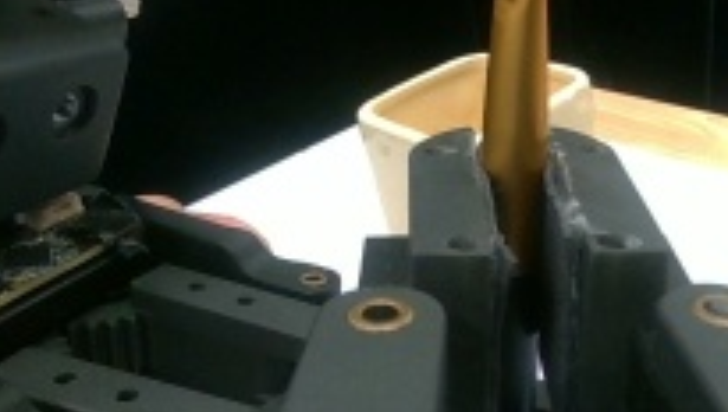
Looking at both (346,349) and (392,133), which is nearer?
(346,349)

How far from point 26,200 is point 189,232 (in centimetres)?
3.1

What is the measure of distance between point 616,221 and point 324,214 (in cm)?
42.9

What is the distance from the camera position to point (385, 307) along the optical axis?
76mm

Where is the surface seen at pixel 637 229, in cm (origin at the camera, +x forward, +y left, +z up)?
(8.2, -3.0, -0.3)

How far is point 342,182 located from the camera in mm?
545

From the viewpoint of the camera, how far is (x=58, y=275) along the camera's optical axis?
14.0cm

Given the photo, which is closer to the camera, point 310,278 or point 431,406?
point 431,406

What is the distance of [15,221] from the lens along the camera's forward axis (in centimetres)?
15.2

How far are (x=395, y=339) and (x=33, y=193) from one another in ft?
0.322

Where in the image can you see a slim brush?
(516, 62)

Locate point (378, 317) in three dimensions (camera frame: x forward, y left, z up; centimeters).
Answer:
(7.6, -0.2, -1.1)

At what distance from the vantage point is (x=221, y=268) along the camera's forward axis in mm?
158

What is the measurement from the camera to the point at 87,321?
0.462 ft

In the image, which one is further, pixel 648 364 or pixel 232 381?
pixel 232 381

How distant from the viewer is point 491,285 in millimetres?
82

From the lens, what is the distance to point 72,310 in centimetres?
14.1

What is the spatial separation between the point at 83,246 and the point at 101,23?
0.040m
